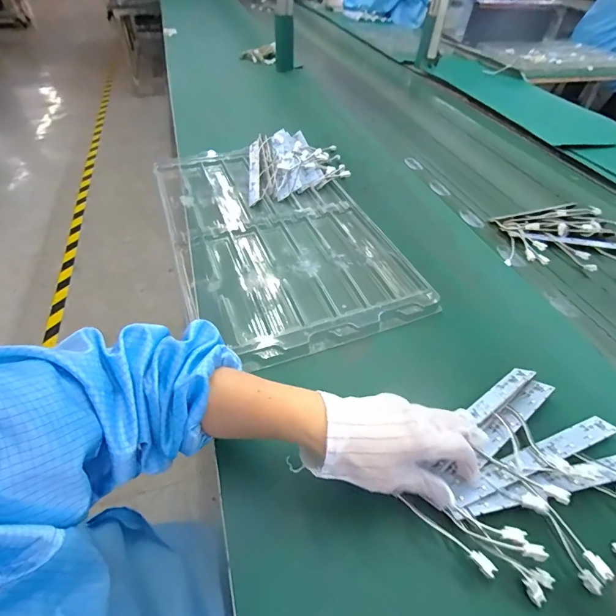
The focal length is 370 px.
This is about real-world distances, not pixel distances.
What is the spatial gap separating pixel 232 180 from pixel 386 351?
1.421 feet

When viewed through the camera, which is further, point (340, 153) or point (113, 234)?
point (113, 234)

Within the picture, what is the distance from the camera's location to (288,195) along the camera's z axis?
2.168 ft

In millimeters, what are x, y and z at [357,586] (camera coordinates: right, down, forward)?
(39, 218, 288)

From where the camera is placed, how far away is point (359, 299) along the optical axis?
502 millimetres

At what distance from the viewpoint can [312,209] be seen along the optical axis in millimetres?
633

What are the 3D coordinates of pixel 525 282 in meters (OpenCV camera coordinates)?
(0.321, -0.037, 0.543)

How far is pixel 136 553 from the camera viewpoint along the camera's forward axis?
1.461ft

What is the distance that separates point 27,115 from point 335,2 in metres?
1.83

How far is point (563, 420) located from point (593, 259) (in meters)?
0.30

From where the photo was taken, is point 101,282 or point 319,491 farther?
point 101,282

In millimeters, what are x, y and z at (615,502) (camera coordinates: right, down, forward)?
(269, 170, 321)

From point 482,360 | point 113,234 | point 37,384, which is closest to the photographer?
point 37,384

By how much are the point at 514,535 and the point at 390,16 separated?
7.462ft

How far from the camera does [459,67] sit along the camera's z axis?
1.34m

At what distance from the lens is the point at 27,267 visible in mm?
1600

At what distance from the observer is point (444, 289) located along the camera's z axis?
541 millimetres

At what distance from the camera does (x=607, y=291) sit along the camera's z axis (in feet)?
1.76

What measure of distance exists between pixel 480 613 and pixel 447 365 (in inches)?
10.49

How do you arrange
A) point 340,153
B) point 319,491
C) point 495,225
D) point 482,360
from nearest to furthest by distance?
point 319,491, point 482,360, point 495,225, point 340,153

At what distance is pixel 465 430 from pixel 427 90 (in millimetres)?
1132

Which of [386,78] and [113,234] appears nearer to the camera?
[386,78]

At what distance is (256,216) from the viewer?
62.2 cm
